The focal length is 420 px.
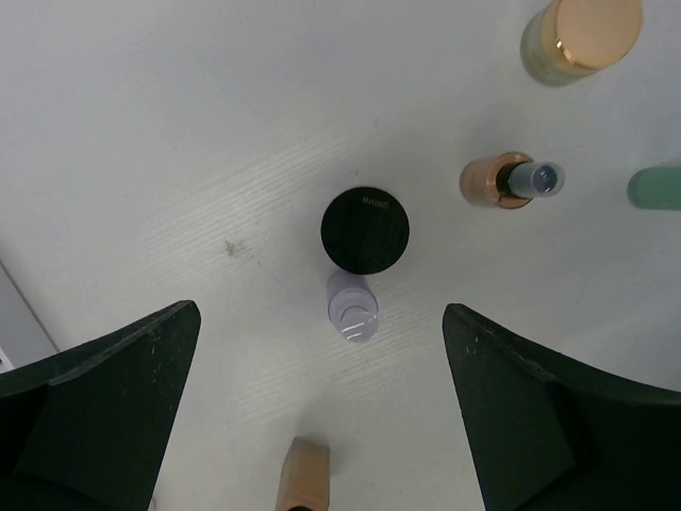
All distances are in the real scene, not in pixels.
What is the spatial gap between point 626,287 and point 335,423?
0.256m

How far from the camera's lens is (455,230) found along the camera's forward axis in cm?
31.5

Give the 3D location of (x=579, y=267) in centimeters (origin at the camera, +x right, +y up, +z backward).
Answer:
(19.0, -0.4, -32.2)

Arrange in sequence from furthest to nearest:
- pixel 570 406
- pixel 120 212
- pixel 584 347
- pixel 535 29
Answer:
1. pixel 584 347
2. pixel 120 212
3. pixel 535 29
4. pixel 570 406

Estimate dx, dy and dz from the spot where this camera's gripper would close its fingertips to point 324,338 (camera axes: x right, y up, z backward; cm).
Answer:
(-0.4, -4.2, -17.8)

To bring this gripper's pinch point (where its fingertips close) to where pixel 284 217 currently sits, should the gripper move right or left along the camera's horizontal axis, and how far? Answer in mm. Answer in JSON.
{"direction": "left", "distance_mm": 33}

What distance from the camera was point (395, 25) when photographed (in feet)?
0.946

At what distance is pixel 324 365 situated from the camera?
0.331 m

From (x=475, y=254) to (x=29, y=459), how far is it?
298 millimetres

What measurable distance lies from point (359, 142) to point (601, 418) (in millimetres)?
266

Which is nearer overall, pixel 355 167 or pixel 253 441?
pixel 355 167

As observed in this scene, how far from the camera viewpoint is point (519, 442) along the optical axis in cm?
8.8

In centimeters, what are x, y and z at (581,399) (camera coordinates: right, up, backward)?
(4.0, -2.2, -6.7)

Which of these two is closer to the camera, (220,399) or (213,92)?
(213,92)

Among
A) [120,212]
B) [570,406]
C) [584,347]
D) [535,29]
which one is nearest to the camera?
[570,406]

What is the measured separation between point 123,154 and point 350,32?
0.184 m

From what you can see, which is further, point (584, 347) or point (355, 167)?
point (584, 347)

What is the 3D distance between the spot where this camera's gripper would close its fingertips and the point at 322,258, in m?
0.168

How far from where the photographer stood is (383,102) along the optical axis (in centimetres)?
29.7

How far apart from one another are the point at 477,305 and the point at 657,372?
0.543 ft

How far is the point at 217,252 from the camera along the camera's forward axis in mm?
314

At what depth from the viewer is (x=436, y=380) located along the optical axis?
0.336m

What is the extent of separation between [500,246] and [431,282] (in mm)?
60

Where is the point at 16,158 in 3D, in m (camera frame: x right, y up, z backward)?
(-0.232, 0.076, -0.298)

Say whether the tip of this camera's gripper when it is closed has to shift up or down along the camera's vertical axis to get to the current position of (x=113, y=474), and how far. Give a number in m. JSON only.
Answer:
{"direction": "down", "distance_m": 0.031}

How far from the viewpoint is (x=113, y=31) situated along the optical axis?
285mm

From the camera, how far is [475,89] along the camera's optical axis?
297mm
